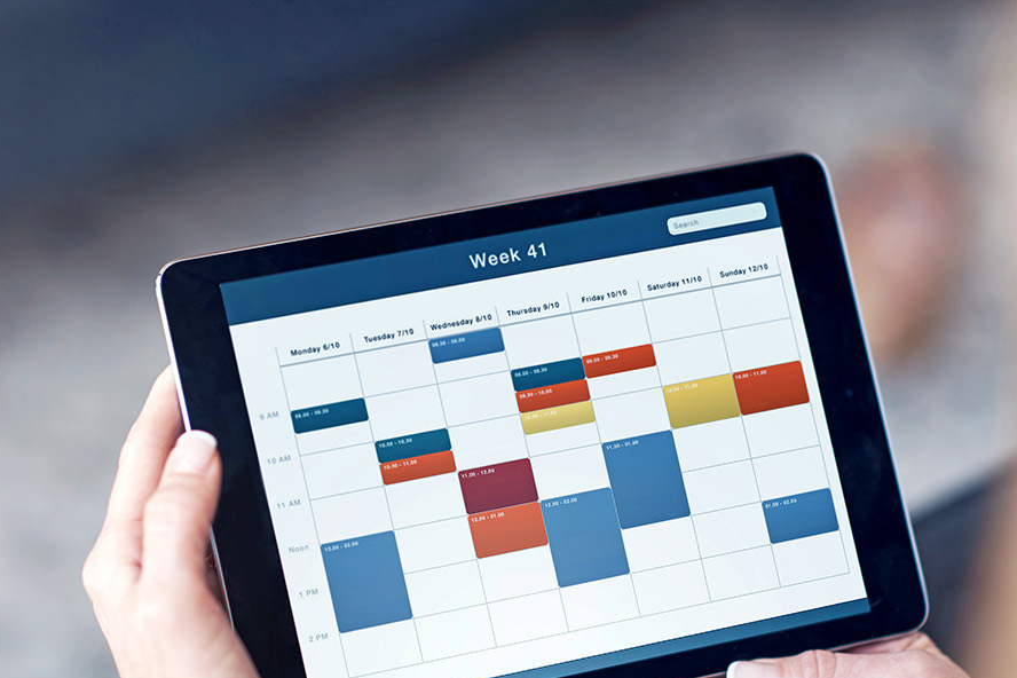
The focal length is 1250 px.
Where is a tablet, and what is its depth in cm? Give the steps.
Location: (543, 451)
Opposite edges: (226, 494), (880, 409)
Size in the image = sqrt((880 - 226)**2 + (494 - 409)**2) = 660 px
Real size ~ 23.6 cm
Depth = focal length * real size / size in the image = 1250 * 23.6 / 660 = 44.7 cm
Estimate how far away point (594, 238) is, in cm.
45.1
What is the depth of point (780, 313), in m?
0.461
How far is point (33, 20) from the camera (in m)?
0.666
